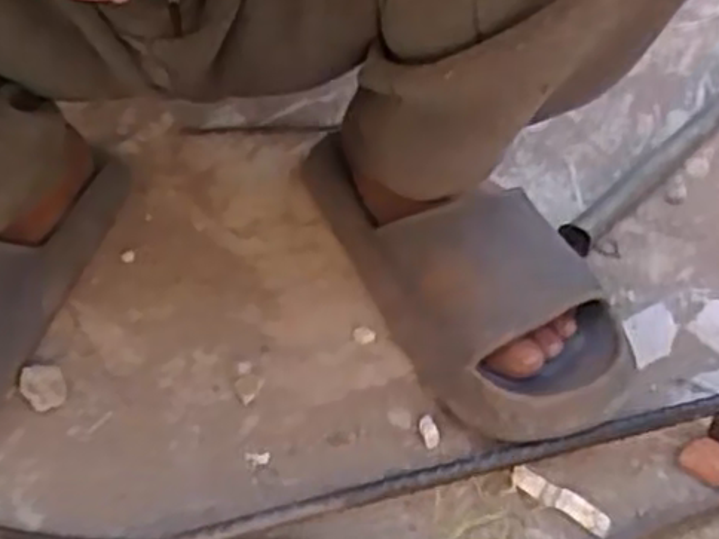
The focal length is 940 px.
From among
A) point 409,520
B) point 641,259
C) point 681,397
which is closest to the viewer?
point 409,520

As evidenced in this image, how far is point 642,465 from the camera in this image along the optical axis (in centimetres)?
55.5

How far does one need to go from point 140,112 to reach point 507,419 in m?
0.391

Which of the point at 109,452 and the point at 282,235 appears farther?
the point at 282,235

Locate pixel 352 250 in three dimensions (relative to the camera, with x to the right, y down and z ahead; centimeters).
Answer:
(-0.5, -1.3, 63.7)

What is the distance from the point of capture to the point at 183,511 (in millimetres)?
513

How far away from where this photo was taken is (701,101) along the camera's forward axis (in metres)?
0.775

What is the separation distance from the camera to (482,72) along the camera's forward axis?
1.263ft

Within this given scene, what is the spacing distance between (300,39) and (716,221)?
0.366 m

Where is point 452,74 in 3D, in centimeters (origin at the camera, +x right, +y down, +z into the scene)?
(3.8, -8.1, 39.7)

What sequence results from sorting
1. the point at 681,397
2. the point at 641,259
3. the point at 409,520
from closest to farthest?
the point at 409,520 → the point at 681,397 → the point at 641,259

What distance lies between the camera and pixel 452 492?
1.749 ft

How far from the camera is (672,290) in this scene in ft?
2.116

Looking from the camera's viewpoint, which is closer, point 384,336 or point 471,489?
point 471,489

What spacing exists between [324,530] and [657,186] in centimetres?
36.1

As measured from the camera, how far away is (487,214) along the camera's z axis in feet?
1.934

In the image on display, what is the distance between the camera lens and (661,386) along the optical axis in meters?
0.593

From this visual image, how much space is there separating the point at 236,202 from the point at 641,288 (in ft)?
0.933

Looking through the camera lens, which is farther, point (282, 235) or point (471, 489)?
point (282, 235)

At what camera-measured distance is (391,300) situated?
0.595 m

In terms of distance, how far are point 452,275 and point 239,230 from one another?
0.175 meters

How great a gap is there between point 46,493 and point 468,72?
1.080 ft

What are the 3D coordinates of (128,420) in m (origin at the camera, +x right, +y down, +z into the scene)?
(-0.138, 0.091, 0.556)
